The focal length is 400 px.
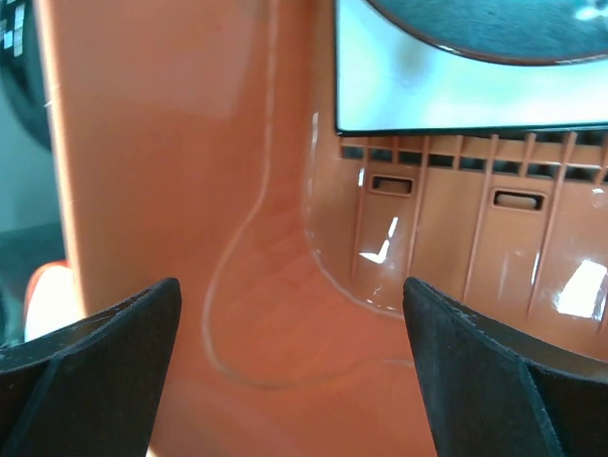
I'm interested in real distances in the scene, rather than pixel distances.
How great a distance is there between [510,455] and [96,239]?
0.401ft

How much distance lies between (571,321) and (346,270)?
0.424 ft

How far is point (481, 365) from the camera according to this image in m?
0.087

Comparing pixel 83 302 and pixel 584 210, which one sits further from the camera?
pixel 584 210

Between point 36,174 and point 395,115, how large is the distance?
0.355 metres

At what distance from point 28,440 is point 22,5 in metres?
0.347

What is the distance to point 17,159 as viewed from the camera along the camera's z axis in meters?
0.386

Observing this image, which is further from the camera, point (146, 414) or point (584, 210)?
point (584, 210)

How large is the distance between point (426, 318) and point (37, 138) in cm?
35.5

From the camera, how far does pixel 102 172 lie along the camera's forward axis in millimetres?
121

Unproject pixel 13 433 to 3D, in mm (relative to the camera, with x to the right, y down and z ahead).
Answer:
(-45, 32, 60)

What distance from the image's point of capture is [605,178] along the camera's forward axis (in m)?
0.196

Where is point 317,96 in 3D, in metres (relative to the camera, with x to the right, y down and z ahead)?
(0.008, -0.078, 0.233)

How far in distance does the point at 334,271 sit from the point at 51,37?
195 mm

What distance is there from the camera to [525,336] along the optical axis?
0.092 meters

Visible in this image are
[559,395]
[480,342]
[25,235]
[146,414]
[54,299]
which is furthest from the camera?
[25,235]

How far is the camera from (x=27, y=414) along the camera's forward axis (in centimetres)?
6.3

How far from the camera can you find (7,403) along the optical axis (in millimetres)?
59

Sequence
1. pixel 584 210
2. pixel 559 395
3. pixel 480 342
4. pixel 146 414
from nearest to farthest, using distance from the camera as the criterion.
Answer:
pixel 559 395 < pixel 480 342 < pixel 146 414 < pixel 584 210

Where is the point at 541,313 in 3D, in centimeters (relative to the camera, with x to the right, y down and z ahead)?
(13.5, 4.8, 22.2)

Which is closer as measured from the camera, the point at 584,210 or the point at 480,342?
the point at 480,342

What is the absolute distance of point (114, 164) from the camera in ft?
0.409

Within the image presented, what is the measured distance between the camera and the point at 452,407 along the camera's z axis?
103 mm
